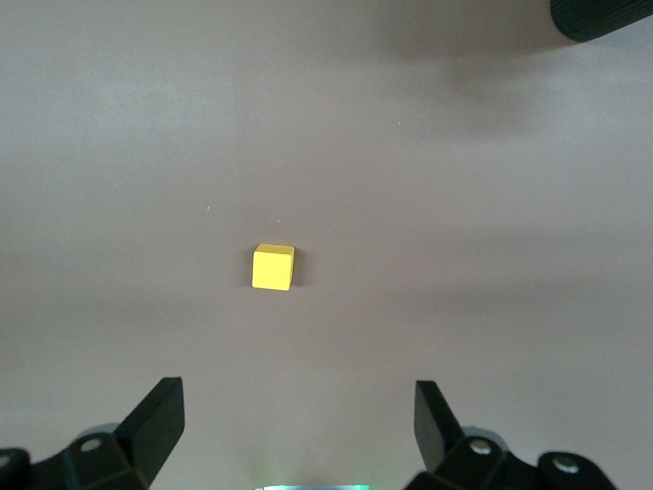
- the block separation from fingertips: 36.7 centimetres.
